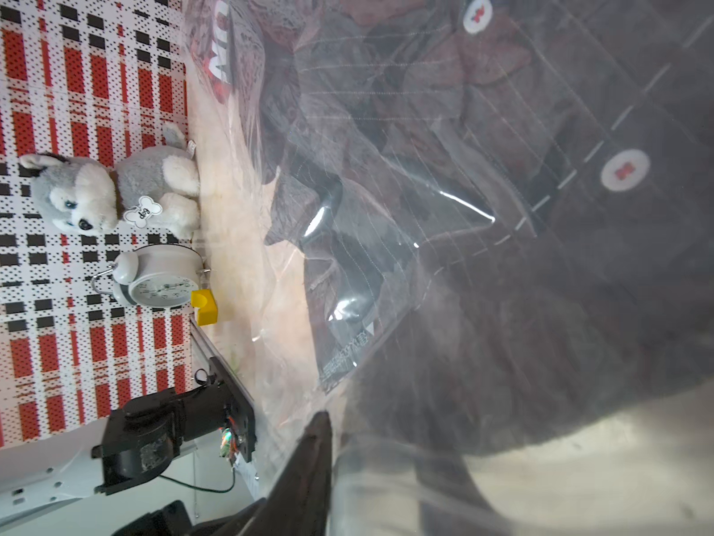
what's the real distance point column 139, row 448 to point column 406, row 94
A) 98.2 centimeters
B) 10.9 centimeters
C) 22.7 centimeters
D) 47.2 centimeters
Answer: D
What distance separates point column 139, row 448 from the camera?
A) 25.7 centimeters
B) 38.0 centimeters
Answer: B
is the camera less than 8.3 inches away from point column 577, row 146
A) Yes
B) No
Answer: A
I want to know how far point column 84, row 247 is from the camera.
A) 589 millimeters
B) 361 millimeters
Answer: A
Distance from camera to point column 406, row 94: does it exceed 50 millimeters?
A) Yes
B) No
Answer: A
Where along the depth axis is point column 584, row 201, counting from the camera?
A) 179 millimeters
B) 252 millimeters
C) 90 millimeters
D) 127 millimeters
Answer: C
